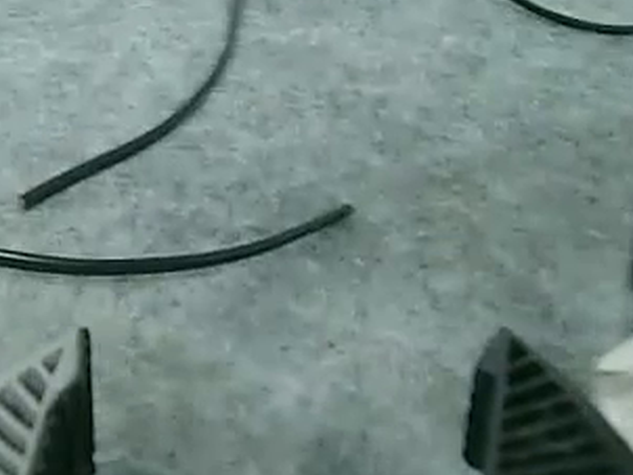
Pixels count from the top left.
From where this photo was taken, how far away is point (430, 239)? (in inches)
About 10.9 in
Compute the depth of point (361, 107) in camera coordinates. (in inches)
About 12.2 in
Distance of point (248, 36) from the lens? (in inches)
About 12.8 in
